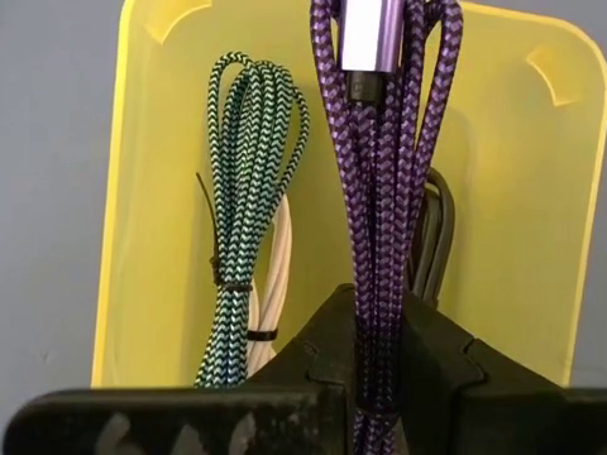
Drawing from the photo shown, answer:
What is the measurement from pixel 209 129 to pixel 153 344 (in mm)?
86

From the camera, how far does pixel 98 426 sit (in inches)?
1.43

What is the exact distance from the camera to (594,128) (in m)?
0.108

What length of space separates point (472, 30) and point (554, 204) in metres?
0.059

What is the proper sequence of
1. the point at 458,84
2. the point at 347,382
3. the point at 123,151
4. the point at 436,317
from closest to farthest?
the point at 347,382 < the point at 436,317 < the point at 123,151 < the point at 458,84

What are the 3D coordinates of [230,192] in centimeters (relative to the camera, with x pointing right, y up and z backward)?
(-2.5, 1.2, -14.7)

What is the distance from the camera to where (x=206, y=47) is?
13.9 cm

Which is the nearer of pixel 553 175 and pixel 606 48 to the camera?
pixel 553 175

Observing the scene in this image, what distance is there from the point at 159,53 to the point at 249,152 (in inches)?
1.59

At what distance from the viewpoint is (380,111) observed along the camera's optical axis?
3.31 inches

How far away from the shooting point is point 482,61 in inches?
5.20

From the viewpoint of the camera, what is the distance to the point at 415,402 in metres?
0.071

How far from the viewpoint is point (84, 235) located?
0.173m

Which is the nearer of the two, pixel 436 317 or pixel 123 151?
pixel 436 317

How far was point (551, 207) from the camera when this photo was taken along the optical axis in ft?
0.404

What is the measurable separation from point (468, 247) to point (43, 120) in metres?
0.182

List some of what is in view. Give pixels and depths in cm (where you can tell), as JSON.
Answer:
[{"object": "black cable", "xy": [436, 240]}, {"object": "white cable", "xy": [271, 297]}, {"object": "purple cable", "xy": [386, 190]}, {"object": "yellow bin", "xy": [535, 190], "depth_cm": 13.4}, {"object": "teal cable", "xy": [245, 215]}]

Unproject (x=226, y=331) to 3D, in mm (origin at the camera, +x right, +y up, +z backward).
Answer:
(-27, -37, -148)
